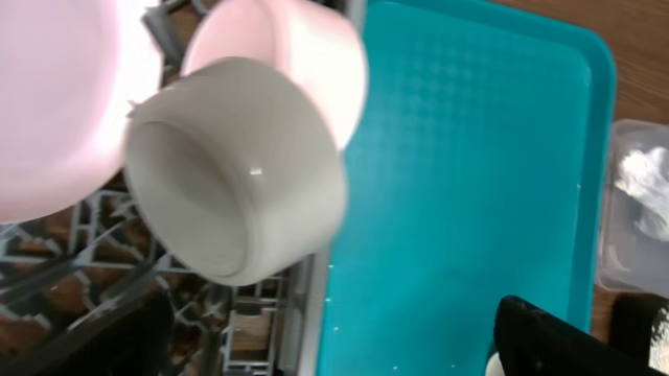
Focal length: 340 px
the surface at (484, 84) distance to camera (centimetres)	34
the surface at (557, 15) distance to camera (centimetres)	36
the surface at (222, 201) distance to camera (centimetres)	14
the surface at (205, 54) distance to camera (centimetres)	19
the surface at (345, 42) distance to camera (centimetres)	18
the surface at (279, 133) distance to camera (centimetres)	14
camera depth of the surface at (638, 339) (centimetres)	36
